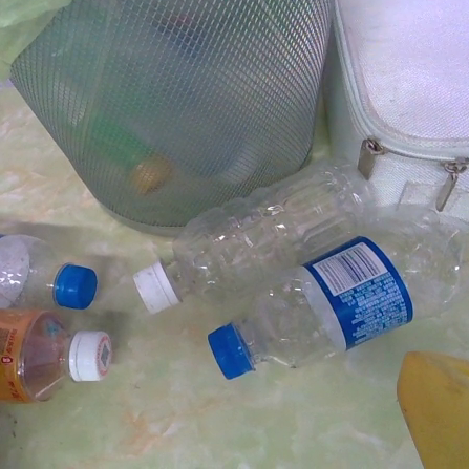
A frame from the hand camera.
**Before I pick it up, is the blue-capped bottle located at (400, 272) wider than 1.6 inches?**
Yes.

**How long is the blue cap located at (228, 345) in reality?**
1.1 inches.

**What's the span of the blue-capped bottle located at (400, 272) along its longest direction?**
6.1 inches.

